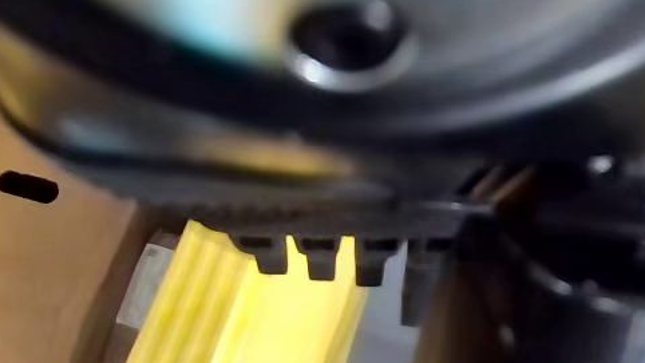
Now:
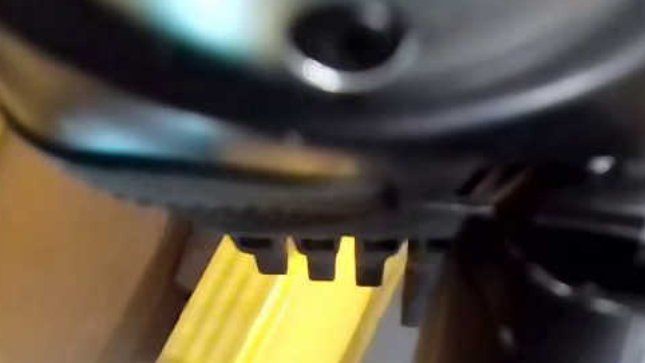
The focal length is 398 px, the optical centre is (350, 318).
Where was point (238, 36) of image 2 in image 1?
moved
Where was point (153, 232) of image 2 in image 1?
[64, 360]
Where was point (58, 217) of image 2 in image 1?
out of view
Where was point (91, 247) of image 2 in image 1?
out of view
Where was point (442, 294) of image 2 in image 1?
on the gripper
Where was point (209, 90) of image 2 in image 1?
on the gripper
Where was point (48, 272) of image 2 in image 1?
out of view
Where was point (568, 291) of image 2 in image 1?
on the gripper
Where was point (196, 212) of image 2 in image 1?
on the gripper
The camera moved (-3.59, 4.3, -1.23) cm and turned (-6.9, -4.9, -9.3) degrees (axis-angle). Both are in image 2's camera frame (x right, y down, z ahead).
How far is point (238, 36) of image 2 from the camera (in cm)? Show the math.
Same point in image 1: it moved, so can't triangulate
Depth ~ 4.5 cm
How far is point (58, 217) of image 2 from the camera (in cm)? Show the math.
Same point in image 1: out of view, so can't triangulate
Depth ~ 46.2 cm
